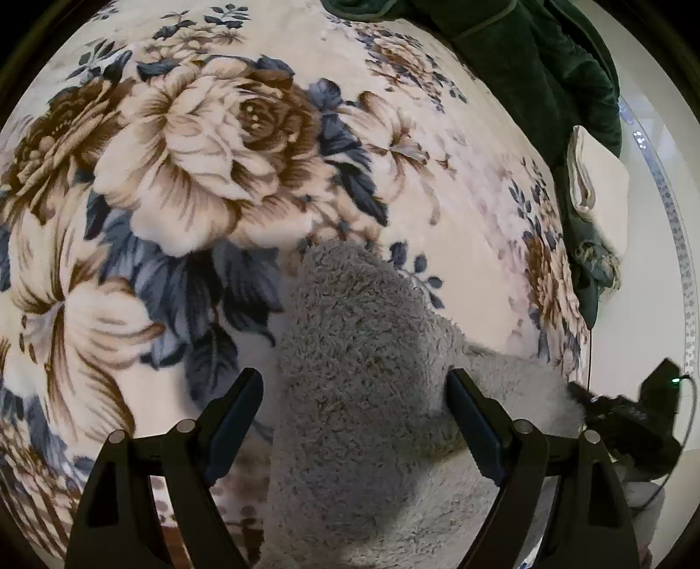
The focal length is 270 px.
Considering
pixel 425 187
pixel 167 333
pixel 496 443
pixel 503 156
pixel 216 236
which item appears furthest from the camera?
pixel 503 156

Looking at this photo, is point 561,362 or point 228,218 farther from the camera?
point 561,362

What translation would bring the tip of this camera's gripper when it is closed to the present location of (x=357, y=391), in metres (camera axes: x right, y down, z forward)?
(0.003, 0.003, -0.030)

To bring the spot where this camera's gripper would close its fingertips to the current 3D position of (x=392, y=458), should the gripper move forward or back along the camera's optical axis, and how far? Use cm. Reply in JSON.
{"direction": "back", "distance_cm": 3.6}

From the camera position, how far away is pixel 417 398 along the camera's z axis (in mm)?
103

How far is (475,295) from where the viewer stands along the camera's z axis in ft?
0.773

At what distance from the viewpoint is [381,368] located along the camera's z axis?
0.338ft

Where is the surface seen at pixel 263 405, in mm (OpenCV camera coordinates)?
(-53, 67, 146)

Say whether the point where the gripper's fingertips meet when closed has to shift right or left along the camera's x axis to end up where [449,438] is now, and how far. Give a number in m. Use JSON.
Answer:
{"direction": "right", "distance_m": 0.046}

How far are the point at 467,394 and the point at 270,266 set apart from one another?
0.130m

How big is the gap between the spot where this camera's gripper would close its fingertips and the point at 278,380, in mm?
52

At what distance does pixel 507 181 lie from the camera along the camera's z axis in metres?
0.311

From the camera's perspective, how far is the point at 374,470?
0.091 m

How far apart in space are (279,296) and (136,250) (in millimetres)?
98

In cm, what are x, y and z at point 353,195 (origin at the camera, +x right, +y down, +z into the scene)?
(0.2, -7.5, 19.1)

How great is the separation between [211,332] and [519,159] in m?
0.491

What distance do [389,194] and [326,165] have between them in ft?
0.187

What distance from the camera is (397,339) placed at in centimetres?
10.8

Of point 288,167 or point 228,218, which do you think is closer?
point 228,218

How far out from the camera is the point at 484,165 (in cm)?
28.8

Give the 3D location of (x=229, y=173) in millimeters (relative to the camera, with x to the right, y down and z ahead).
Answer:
(-82, -82, 152)

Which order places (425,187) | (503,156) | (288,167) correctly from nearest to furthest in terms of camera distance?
1. (288,167)
2. (425,187)
3. (503,156)

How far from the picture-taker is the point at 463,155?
10.56 inches

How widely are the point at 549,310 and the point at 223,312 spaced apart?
410 mm

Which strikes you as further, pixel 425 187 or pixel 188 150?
pixel 425 187

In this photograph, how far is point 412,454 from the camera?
98mm

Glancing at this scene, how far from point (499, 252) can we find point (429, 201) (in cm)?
11.1
